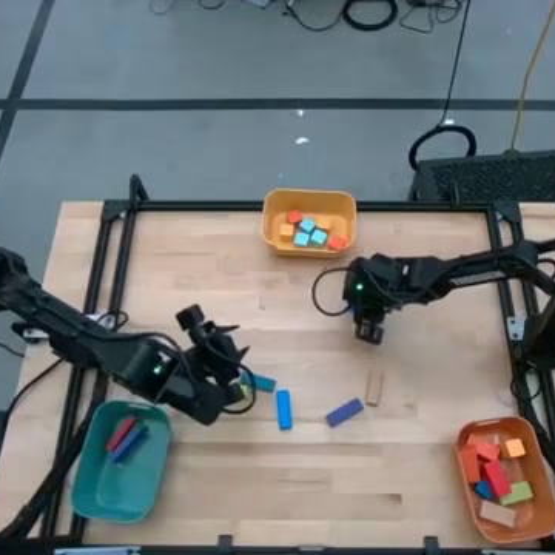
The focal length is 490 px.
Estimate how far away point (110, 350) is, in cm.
68.8
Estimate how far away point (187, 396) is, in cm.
68.6
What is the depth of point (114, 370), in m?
0.68
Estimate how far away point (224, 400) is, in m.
0.83
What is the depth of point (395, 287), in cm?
87.0
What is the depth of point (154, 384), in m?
0.71
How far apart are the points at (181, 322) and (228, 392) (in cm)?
14.3
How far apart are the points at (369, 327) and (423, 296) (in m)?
0.18
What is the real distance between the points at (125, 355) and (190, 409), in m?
0.12
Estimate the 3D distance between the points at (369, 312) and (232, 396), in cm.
33.8
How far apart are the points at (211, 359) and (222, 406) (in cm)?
10.7
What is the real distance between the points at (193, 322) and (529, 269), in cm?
52.6
